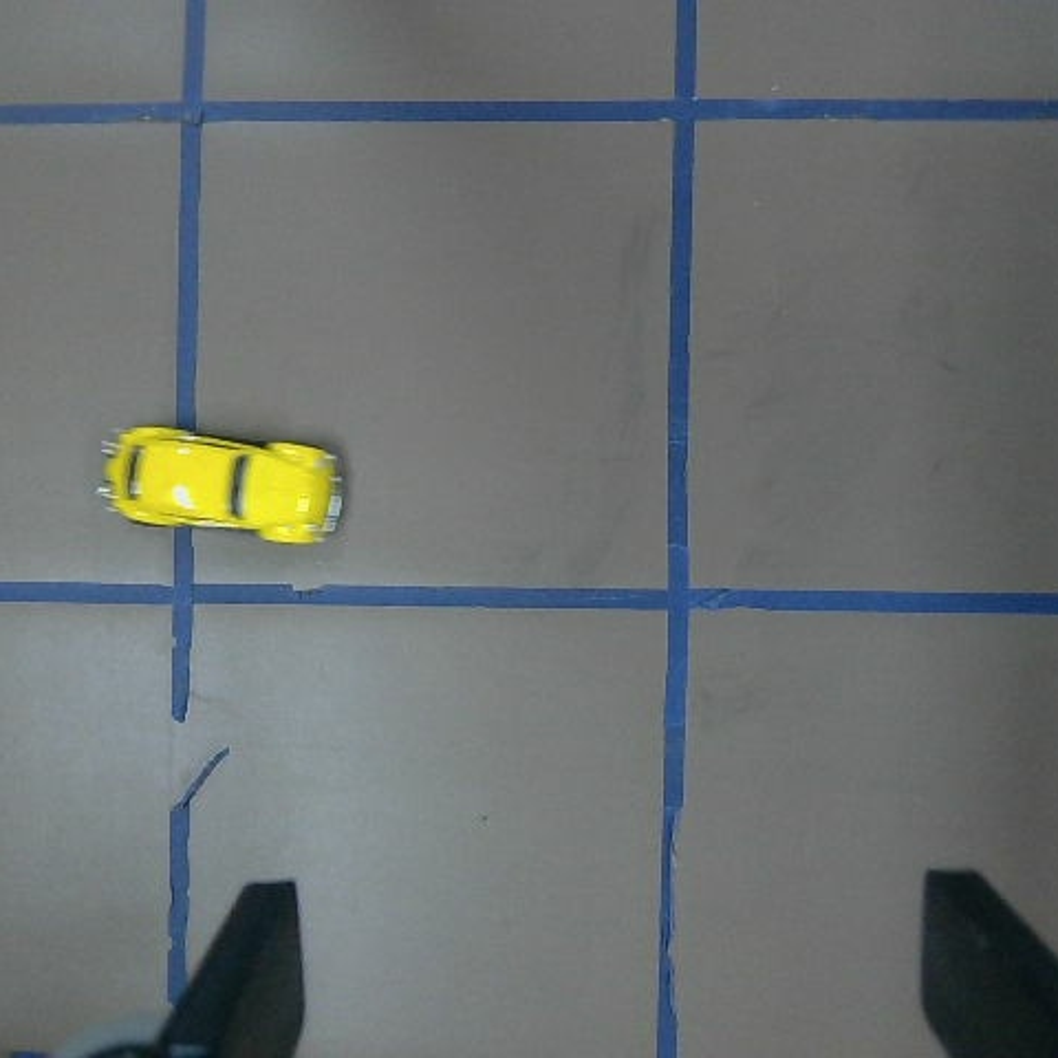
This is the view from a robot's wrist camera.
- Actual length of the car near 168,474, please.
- 4.5 inches
